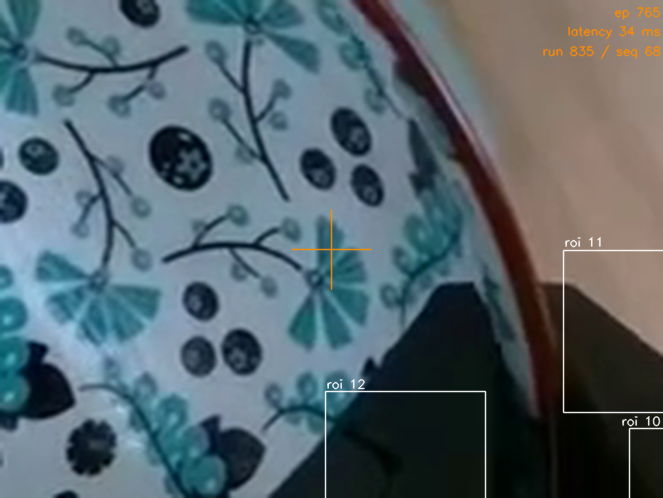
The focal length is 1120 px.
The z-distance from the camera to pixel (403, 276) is 12.8 centimeters.
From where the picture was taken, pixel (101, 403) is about 15.1 centimeters away.
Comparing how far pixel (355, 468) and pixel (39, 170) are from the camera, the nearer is pixel (355, 468).
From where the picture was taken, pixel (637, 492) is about 6.7 centimeters away.
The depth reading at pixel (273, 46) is 13.1 centimeters.
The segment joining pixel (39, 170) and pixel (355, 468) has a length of 9.2 centimeters.
